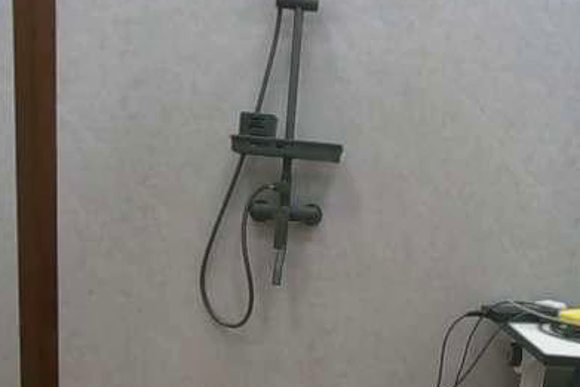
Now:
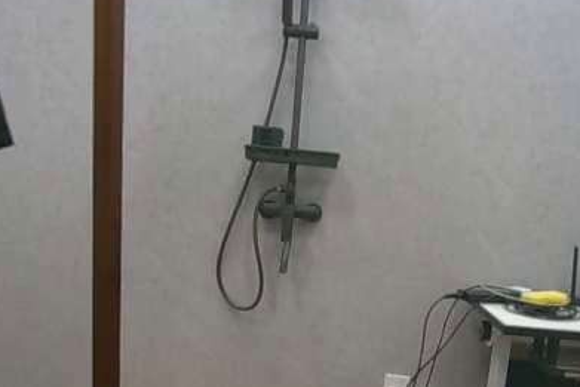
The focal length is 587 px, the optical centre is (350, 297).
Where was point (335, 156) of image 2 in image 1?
[338, 148]
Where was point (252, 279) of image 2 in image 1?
[241, 292]
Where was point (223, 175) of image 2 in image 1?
[207, 171]
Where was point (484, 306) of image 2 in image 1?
[513, 326]
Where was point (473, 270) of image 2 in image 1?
[498, 281]
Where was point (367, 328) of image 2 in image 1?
[374, 348]
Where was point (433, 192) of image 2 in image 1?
[452, 190]
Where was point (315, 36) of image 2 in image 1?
[313, 7]
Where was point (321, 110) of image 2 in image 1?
[321, 95]
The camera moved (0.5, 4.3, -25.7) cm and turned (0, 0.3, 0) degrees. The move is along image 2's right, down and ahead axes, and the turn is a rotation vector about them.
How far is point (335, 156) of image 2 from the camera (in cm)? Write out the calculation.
Match in image 1: (338, 148)
Lens distortion: small
Corrected for the turn = (338, 148) rotated by (0, -0.3, 0) degrees = (335, 148)
Shift in y = 148 - 156 = -8 px, too small to triangulate
Depth: about 171.3 cm
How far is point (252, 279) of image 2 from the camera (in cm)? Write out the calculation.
Match in image 1: (241, 292)
Lens distortion: small
Corrected for the turn = (241, 292) rotated by (0, -0.3, 0) degrees = (238, 292)
Shift in x = 238 - 252 = -14 px
Pixels from centre = 238 - 350 = -112 px
Depth = (focal length * move right - pixels from centre * move ahead) / shift = (587 * 0.5 - (-112) * (-25.7)) / (-14) = (293.5 - 2878.4) / (-14) = -2584.9 / (-14) = 184.6 cm
